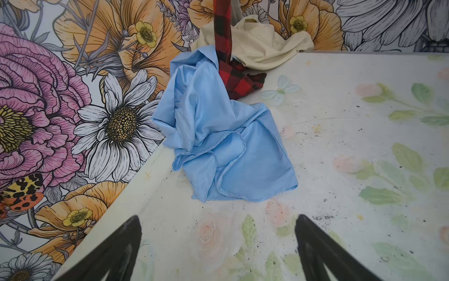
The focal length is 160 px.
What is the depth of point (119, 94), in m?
0.45
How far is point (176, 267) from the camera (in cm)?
32.7
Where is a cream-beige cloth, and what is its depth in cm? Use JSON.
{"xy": [261, 48], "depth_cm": 49.9}
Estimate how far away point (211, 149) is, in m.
0.36
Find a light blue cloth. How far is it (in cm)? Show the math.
Location: (222, 134)
Edges: (172, 148), (267, 108)
Span in pixels = sqrt((267 - 172)^2 + (148 - 108)^2) = 103 px
Actual span ≈ 26.8 cm
Distance = focal length * actual span / span in pixels = 160 * 26.8 / 103 = 41.6 cm
